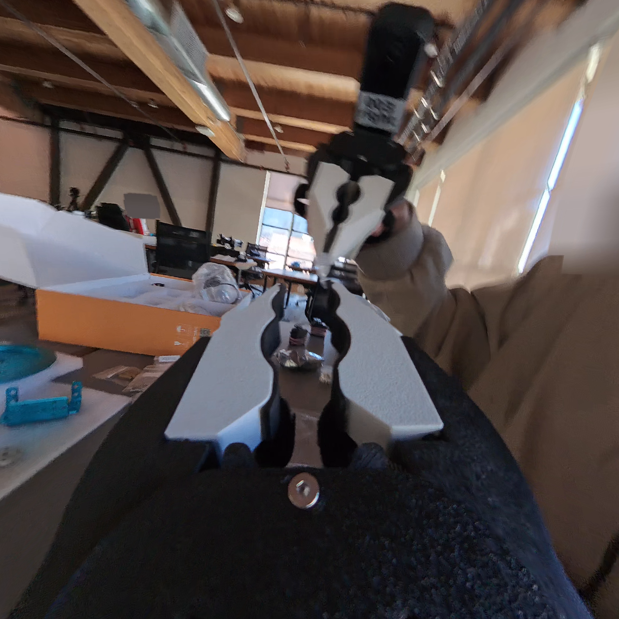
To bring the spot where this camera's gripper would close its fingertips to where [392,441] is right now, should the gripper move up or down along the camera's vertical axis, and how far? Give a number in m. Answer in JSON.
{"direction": "down", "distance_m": 0.047}

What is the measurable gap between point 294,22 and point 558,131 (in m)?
2.95

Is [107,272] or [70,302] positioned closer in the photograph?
[70,302]

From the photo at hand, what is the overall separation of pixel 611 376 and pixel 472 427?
0.30 m

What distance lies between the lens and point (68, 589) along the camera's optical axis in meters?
0.04

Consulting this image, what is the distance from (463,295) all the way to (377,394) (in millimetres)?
400

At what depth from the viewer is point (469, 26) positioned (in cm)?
197.9

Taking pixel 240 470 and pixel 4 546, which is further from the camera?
pixel 4 546

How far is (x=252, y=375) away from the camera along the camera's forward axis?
3.10 inches

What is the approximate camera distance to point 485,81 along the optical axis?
3042mm

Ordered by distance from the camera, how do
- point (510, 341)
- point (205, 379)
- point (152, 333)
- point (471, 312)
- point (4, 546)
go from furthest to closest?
point (152, 333)
point (471, 312)
point (510, 341)
point (4, 546)
point (205, 379)

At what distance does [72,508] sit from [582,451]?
369mm

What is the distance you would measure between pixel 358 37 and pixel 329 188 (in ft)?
13.29

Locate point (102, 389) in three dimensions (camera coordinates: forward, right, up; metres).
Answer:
(0.336, -0.268, -0.104)

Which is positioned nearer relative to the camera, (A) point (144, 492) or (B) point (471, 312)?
(A) point (144, 492)

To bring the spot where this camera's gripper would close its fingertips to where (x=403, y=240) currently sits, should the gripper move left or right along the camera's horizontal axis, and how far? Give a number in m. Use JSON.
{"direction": "right", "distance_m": 0.116}

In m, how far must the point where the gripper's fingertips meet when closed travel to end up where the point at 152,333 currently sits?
0.39

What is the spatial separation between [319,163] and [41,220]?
0.86m

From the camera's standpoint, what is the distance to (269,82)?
4053 millimetres

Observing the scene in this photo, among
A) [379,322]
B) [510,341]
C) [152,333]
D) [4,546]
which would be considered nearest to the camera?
[379,322]

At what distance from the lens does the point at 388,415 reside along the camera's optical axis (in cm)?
6.8

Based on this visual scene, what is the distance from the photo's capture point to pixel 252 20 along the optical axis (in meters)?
3.01

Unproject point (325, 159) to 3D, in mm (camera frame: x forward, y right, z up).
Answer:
(222, 14, 128)

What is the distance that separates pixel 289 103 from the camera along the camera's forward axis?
14.209 feet

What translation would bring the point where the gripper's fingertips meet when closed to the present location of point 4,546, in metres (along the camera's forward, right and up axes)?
(0.015, -0.197, -0.167)

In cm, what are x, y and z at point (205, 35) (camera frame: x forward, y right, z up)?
(320.4, -127.9, 337.9)

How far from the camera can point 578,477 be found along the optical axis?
239 mm
